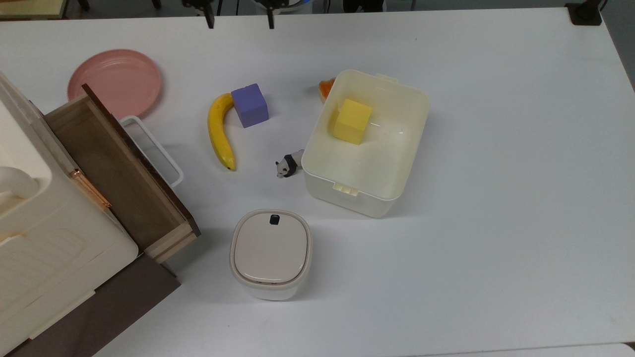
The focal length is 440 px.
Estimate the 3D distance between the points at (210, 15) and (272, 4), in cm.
10.1
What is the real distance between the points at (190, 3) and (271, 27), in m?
0.120
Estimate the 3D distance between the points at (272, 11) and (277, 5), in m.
0.014
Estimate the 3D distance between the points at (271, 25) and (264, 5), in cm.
4.1
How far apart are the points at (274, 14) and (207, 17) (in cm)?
10.1
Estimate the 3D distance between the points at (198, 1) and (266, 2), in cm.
9.9
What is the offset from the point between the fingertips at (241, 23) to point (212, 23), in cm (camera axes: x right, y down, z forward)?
-4.3, 0.2, -0.8
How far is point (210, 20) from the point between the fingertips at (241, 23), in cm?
4.7
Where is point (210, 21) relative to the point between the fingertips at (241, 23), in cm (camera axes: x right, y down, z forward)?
-4.4, 0.2, -1.7
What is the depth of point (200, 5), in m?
0.637
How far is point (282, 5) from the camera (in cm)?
63.3
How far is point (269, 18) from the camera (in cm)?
65.9
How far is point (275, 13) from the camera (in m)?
0.654
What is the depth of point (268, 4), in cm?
63.3
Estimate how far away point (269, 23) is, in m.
0.668
